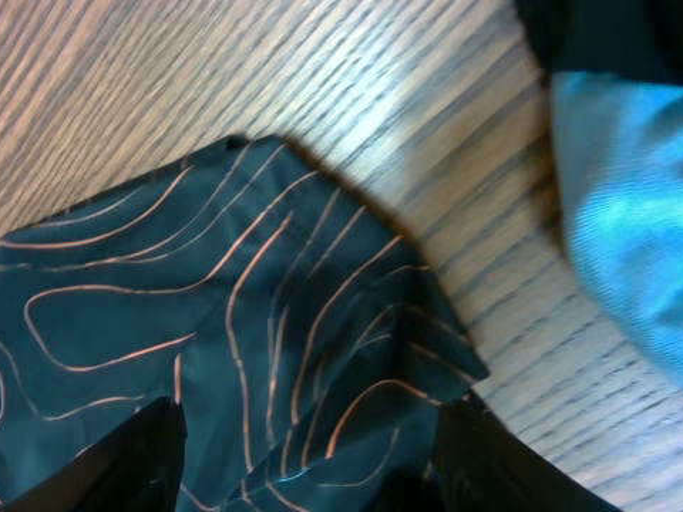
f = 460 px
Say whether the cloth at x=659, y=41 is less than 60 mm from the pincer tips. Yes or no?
No.
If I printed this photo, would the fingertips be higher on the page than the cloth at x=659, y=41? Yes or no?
No.
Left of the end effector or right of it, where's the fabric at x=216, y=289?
Left, no doubt.
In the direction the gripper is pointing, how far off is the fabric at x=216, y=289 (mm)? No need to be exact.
Estimated 63 mm.
